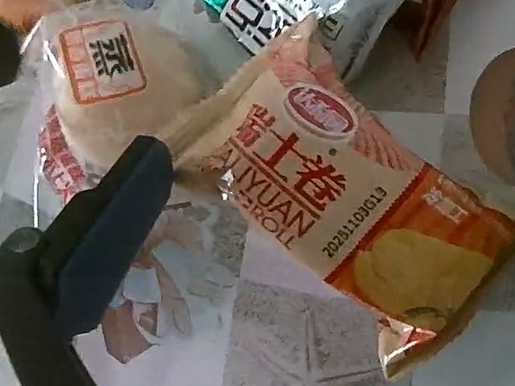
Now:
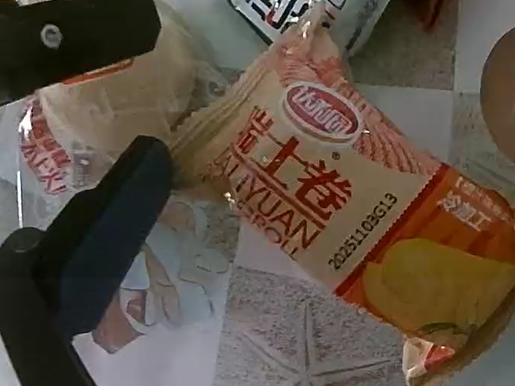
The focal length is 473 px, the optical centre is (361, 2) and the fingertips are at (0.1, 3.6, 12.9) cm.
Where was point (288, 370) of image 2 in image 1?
[292, 376]
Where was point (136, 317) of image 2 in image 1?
[148, 328]
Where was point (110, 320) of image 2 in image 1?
[122, 331]
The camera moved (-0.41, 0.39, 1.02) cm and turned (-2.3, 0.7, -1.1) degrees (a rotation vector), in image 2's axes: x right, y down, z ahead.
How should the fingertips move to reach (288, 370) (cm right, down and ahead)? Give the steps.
Same point in image 1: (292, 376)
Lens distortion: too large to triangulate
Estimated depth ≈ 10.9 cm
Right of the camera ≈ -2.2 cm
Down from the camera ≈ 11.1 cm
From the fingertips = (right, down, depth) - fingertips = (-2.2, 11.1, 10.9) - (0.1, 3.6, 12.9) = (-2.3, 7.5, -2.0) cm
Is that point where the fingertips would close? no
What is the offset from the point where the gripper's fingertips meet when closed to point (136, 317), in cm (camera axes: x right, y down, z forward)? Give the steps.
Same point in image 1: (148, 328)
Lens distortion: too large to triangulate
Estimated depth ≈ 11.9 cm
Right of the camera ≈ -7.6 cm
Down from the camera ≈ 10.6 cm
From the fingertips = (right, down, depth) - fingertips = (-7.6, 10.6, 11.9) - (0.1, 3.6, 12.9) = (-7.7, 7.0, -1.0) cm
Is that point where the fingertips would close? no
